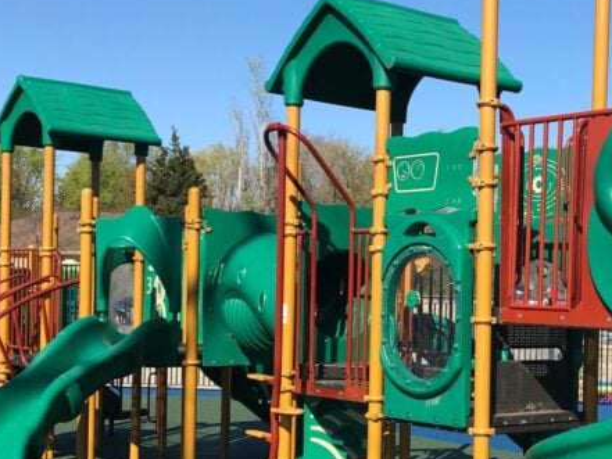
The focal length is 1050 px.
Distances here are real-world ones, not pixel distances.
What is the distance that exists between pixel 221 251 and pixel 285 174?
211 cm

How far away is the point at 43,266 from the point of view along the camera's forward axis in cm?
1183

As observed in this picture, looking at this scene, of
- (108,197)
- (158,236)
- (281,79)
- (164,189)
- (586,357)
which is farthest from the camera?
(108,197)

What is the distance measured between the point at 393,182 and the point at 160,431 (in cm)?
591

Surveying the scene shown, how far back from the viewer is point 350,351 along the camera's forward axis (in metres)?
7.64

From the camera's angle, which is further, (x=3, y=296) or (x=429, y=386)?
(x=3, y=296)

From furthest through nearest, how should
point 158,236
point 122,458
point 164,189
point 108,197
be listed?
point 108,197 → point 164,189 → point 122,458 → point 158,236

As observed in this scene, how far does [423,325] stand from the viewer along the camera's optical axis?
24.4 feet

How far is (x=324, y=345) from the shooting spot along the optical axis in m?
9.57

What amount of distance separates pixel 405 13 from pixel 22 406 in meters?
4.18

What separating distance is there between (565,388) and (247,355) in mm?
3199

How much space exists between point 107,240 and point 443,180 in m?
4.42

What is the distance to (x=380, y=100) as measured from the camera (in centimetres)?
745

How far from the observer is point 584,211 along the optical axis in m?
6.09

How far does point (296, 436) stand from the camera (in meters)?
9.08

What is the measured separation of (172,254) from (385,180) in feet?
11.1

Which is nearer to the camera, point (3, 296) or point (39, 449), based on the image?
point (39, 449)

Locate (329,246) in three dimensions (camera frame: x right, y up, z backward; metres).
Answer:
(0.21, -0.15, -9.03)

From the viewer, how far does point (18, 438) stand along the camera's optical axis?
7.85 meters

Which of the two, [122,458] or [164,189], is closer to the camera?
[122,458]

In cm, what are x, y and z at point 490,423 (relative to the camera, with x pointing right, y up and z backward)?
(117, -123, -654)

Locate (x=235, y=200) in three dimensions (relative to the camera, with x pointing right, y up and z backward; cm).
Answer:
(-288, 117, -4432)

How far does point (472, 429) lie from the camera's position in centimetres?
653
